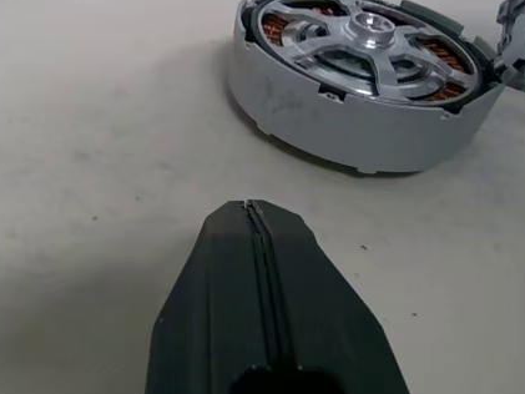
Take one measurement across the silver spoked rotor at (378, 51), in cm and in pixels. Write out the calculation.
Real size ≈ 7.8 cm
Edge pixels: (256, 18), (481, 79)
Size in pixels = √((481 - 256)² + (79 - 18)²) = 233 px
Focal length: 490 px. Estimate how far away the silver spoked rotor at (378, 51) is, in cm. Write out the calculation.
Distance = focal length · real size / size in pixels = 490 · 7.8 / 233 = 16.4 cm
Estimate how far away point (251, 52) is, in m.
0.152
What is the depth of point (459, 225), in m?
0.144
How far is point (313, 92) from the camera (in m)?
0.142
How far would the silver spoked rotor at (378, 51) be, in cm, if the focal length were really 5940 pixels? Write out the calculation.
Distance = focal length · real size / size in pixels = 5940 · 7.8 / 233 = 198.8 cm
